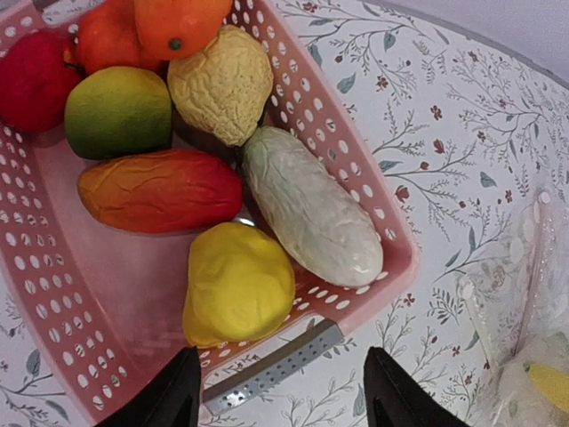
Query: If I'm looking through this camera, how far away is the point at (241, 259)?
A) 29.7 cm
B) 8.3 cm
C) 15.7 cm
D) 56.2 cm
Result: C)
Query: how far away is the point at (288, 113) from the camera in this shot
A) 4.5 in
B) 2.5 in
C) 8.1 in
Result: C)
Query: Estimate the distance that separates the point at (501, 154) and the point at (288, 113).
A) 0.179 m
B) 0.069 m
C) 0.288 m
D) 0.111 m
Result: C)
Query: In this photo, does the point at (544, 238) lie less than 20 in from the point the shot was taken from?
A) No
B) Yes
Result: B)
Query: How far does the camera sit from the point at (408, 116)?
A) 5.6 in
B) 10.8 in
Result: B)
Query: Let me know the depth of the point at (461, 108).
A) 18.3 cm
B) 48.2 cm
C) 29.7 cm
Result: C)
